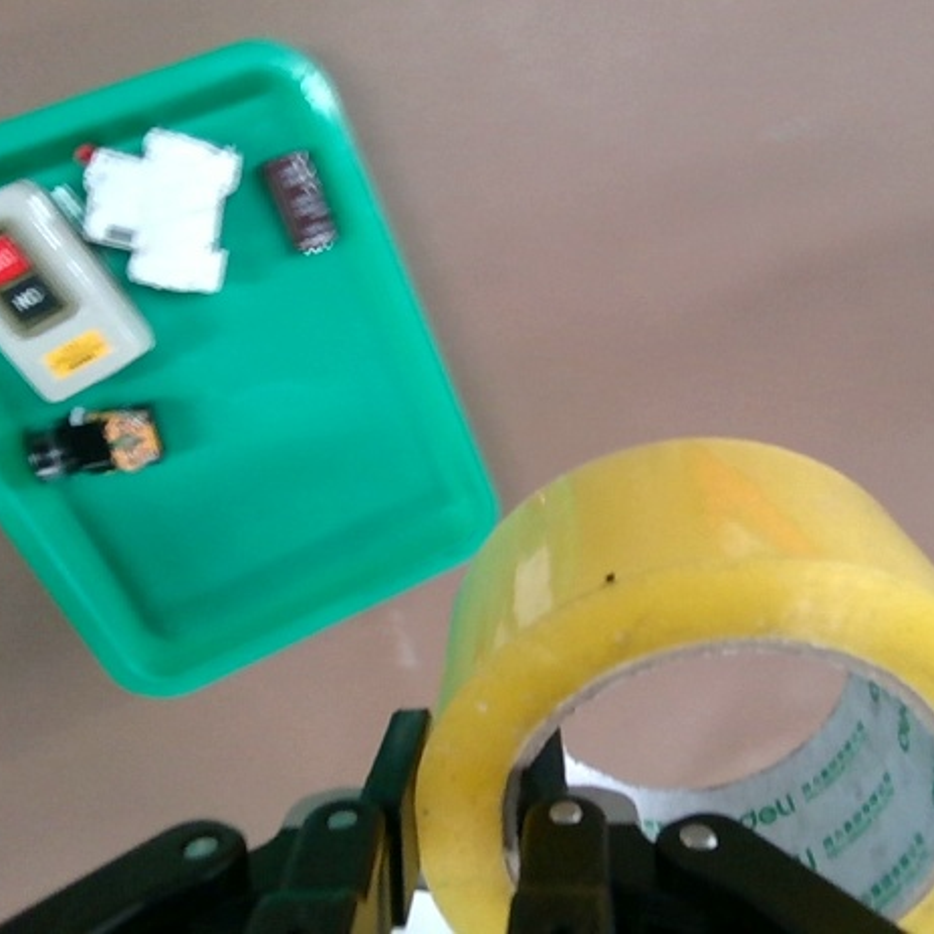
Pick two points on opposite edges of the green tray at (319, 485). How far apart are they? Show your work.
Real span ≈ 33.3 cm
Edge pixels: (59, 105), (275, 651)
Span in the image = √((275 - 59)² + (651 - 105)²) = 587 px
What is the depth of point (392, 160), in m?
0.462
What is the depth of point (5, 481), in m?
0.425
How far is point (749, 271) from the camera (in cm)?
56.0
